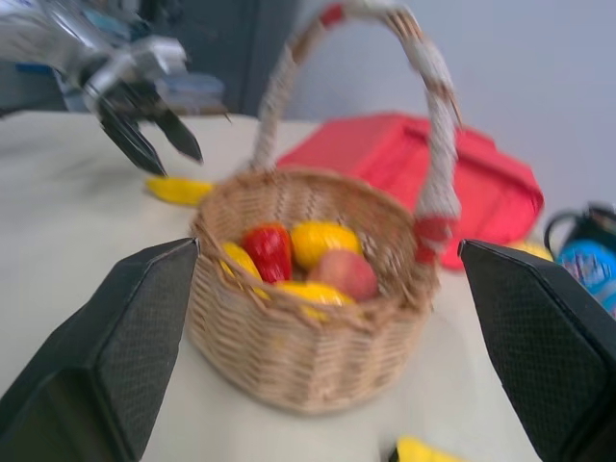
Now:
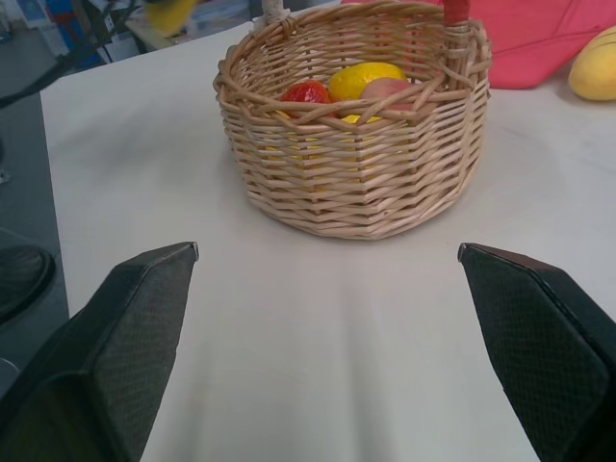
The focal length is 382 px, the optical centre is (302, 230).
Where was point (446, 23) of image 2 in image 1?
[415, 256]
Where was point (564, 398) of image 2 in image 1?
on the gripper
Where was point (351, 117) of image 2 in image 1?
[319, 317]
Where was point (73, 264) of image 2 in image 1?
out of view
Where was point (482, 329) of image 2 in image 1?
on the gripper
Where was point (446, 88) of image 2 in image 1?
[402, 304]
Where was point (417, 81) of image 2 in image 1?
[369, 251]
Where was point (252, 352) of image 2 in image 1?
out of view
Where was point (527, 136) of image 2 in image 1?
[450, 324]
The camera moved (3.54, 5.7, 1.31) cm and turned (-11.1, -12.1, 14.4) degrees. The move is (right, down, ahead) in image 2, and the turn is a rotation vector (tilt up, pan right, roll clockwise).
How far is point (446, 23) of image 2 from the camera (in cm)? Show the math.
In image 1: (415, 256)
Lens distortion: small
Without the rotation = (415, 256) rotated by (11.1, 12.1, -14.4) degrees = (505, 138)
Shift in y = 138 - 23 = 115 px
Pixels from centre = 138 - 230 = -92 px
Depth = (focal length * move down - pixels from centre * move ahead) / shift = (382 * 5.7 - (-92) * 1.31) / 115 = (2177.4 - (-120.52)) / 115 = 2297.92 / 115 = 20.0 cm
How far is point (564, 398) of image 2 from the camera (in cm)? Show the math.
In image 1: it moves with the camera, so can't triangulate
Depth by eye ~ 6.2 cm
